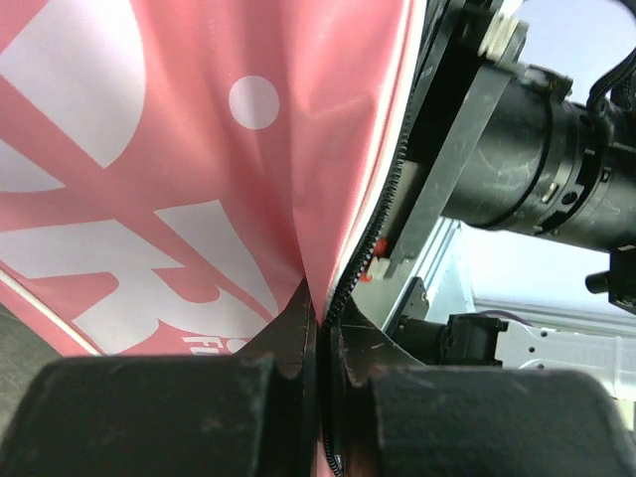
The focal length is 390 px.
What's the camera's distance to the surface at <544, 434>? Depth: 30 millimetres.
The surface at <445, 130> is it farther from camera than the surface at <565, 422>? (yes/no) yes
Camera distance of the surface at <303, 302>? The depth is 116 millimetres.
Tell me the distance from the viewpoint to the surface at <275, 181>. About 136 millimetres from the camera.
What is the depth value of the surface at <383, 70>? I'd say 99 millimetres.
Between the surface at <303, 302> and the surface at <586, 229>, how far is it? Somewhere around 118 millimetres.
